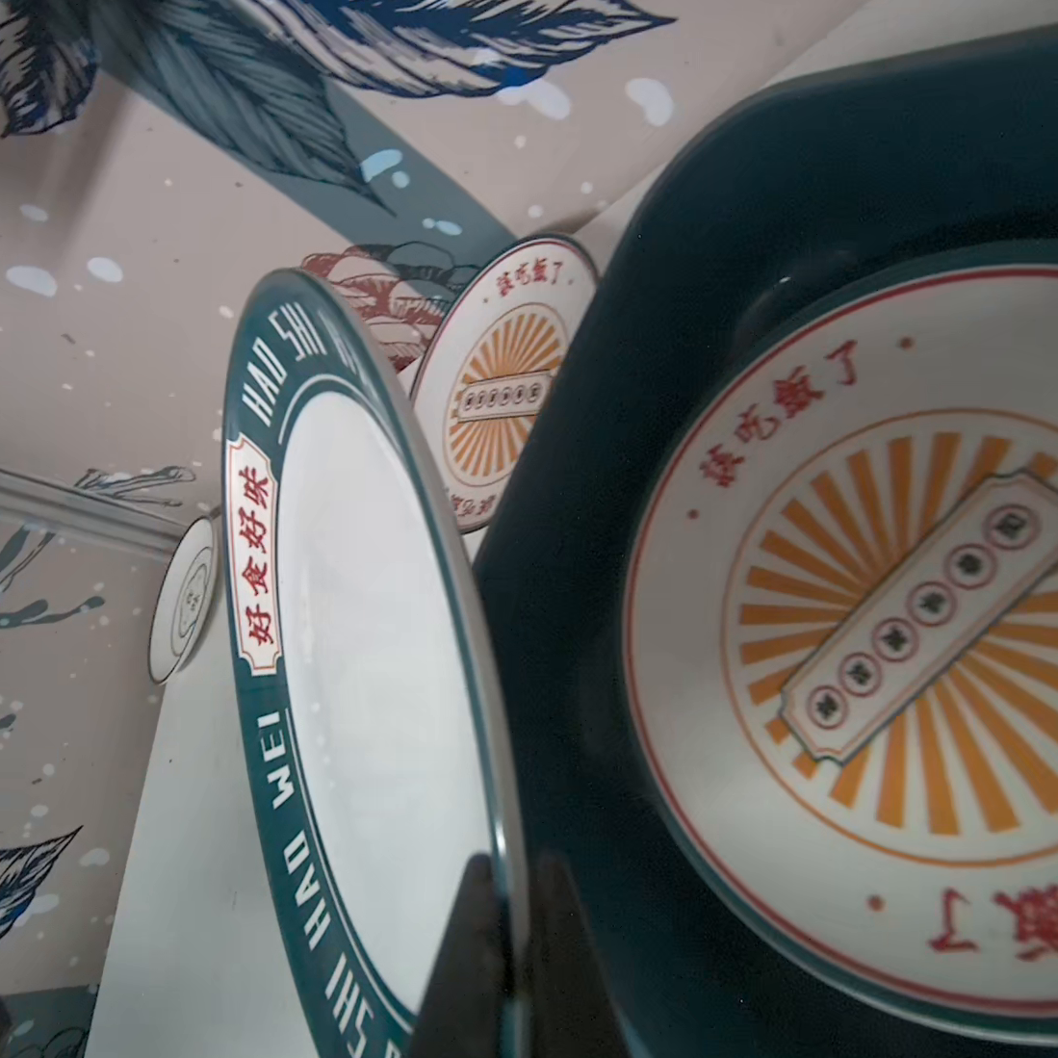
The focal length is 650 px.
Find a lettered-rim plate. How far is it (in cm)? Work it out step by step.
Position in the image: (1022, 606)
Edge pixels: (1032, 244), (1032, 1041)
Size in the image = 1041 - 244 = 797 px
True size: about 16.5 cm
Depth = focal length * true size / size in the image = 650 * 16.5 / 797 = 13.5 cm
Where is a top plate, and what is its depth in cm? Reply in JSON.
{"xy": [368, 689], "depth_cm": 16.7}
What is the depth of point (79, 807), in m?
0.713
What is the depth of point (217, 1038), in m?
0.438
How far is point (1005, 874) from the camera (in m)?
0.137
